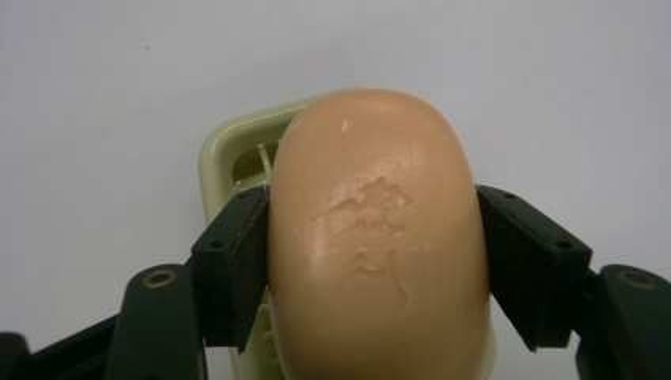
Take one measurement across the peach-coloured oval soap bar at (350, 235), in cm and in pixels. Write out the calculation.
True span ≈ 5.2 cm
Edge pixels: (269, 235), (481, 235)
Span in pixels = 481 - 269 = 212 px
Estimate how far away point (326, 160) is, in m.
0.08
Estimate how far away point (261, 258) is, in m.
0.09
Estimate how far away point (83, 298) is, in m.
0.15
